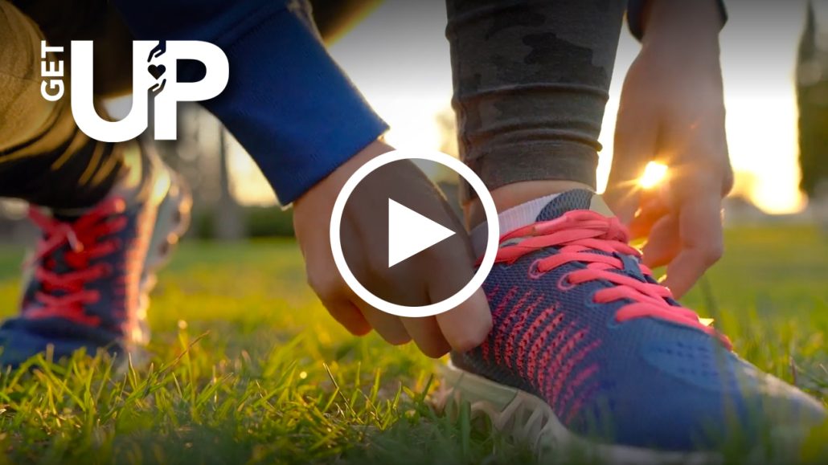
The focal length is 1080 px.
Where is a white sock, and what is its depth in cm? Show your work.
Location: (511, 221)
Edges: (471, 243), (559, 193)
Apparent span = √((559 - 471)² + (243 - 193)²) = 101 px
Physical span ≈ 5.4 cm
Distance from the camera = focal length × physical span / apparent span = 1080 × 5.4 / 101 = 57.7 cm
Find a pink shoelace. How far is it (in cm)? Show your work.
Location: (600, 267)
Edges: (523, 226), (730, 344)
Apparent span = √((730 - 523)² + (344 - 226)²) = 238 px
Physical span ≈ 12.3 cm
Distance from the camera = focal length × physical span / apparent span = 1080 × 12.3 / 238 = 55.8 cm
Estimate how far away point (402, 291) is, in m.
0.508
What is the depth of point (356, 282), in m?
0.506
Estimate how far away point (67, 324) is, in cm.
74.8
